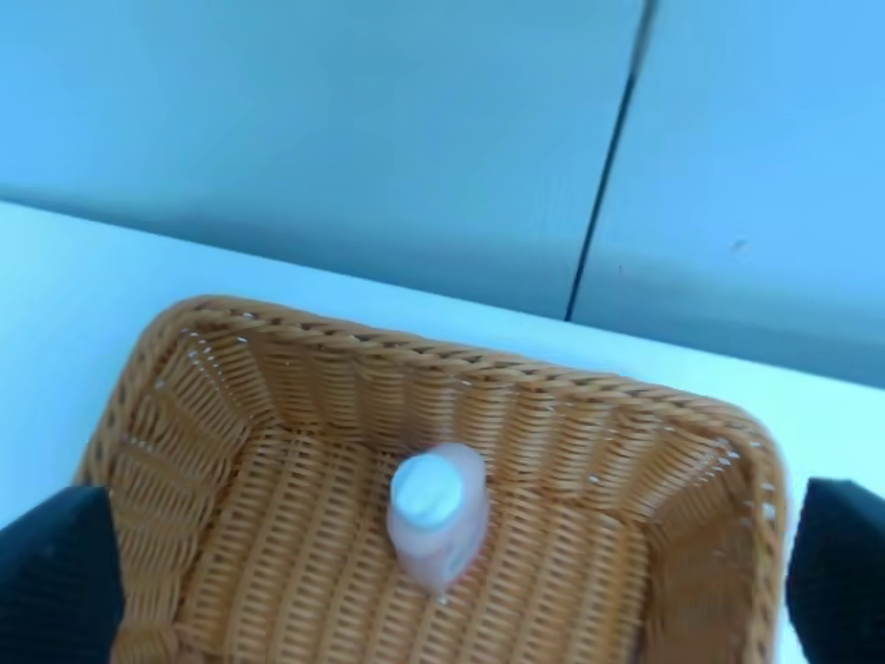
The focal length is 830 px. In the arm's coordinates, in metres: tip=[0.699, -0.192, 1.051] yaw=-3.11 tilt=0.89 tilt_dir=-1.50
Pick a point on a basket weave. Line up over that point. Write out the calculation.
Basket weave: at (259, 422)
Spot straight below the gripper: below the image
Gap right in the image ≈ -0.114 m
Gap up in the image ≈ 0.144 m
Image right, in the arm's axes = (cos(yaw), sin(yaw)) = (cos(-3.11), sin(-3.11)) = (-1.000, -0.032)
Image up, in the arm's axes = (-sin(yaw), cos(yaw)) = (0.032, -1.000)
Move = gap right × image right + gap up × image up = -0.114 × (-1.000, -0.032) + 0.144 × (0.032, -1.000) = (0.119, -0.140) m
Goal = tip + move = (0.699, -0.192) + (0.119, -0.140) = (0.818, -0.332) m
Length of the move = √(0.119² + (-0.140)²) = 0.184 m
Lined up before the move (within 0.02 m)? 0.184 ≥ 0.02, so no
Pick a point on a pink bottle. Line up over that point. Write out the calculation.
Pink bottle: at (437, 512)
Spot straight below the gripper: below the image
Gap right in the image ≈ -0.013 m
Gap up in the image ≈ 0.063 m
Image right, in the arm's axes = (cos(yaw), sin(yaw)) = (cos(-3.11), sin(-3.11)) = (-1.000, -0.032)
Image up, in the arm's axes = (-sin(yaw), cos(yaw)) = (0.032, -1.000)
Move = gap right × image right + gap up × image up = -0.013 × (-1.000, -0.032) + 0.063 × (0.032, -1.000) = (0.015, -0.063) m
Goal = tip + move = (0.699, -0.192) + (0.015, -0.063) = (0.714, -0.255) m
Length of the move = √(0.015² + (-0.063)²) = 0.065 m
Lined up before the move (within 0.02 m)? 0.065 ≥ 0.02, so no
